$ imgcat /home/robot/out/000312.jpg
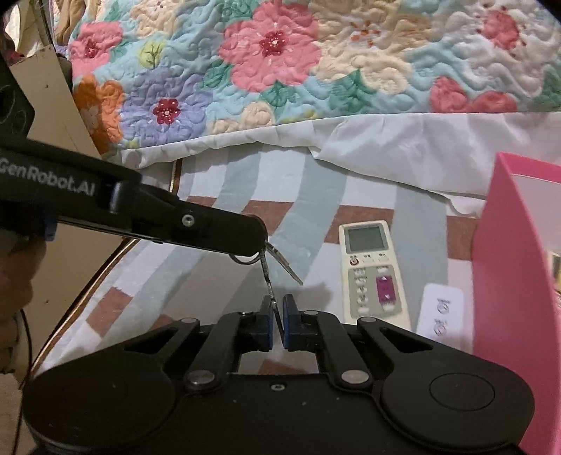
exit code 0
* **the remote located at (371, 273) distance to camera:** 21 centimetres
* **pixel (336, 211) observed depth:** 31 centimetres
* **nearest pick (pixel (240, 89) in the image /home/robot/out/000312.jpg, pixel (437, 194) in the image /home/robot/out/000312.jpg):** Pixel (437, 194) in the image /home/robot/out/000312.jpg
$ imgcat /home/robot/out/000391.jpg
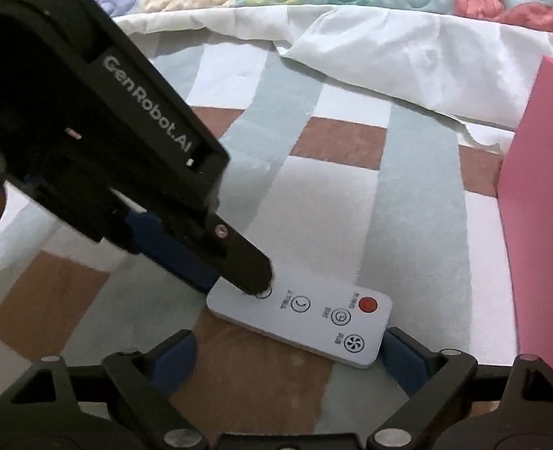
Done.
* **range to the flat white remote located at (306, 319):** 16 centimetres
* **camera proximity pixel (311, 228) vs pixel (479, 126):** Pixel (311, 228)
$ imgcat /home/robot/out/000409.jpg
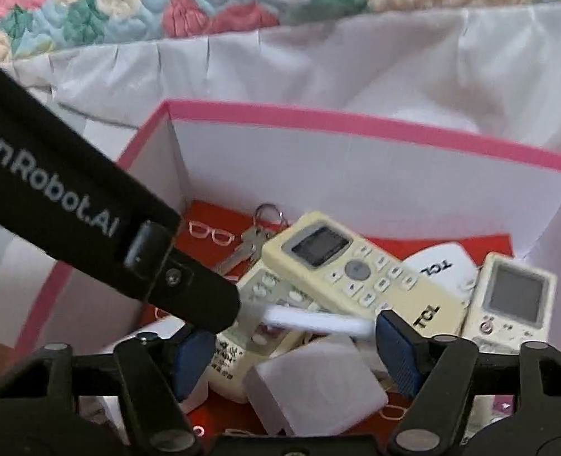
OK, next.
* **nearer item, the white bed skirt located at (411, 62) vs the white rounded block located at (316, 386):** The white rounded block
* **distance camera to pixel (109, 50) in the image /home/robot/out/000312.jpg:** 30 centimetres
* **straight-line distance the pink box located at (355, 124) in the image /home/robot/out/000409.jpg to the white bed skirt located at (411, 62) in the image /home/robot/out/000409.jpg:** 10 centimetres
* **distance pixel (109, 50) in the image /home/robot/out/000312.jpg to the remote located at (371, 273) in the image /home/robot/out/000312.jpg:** 54 centimetres
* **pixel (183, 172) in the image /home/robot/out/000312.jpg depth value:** 44 centimetres
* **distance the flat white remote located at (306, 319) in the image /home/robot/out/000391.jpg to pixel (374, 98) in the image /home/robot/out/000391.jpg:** 24 centimetres
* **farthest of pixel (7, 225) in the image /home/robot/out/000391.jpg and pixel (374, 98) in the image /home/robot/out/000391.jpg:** Pixel (374, 98) in the image /home/robot/out/000391.jpg
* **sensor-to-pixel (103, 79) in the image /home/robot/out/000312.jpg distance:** 31 centimetres
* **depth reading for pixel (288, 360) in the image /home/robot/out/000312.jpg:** 19 centimetres
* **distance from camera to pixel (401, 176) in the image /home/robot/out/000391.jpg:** 24 centimetres
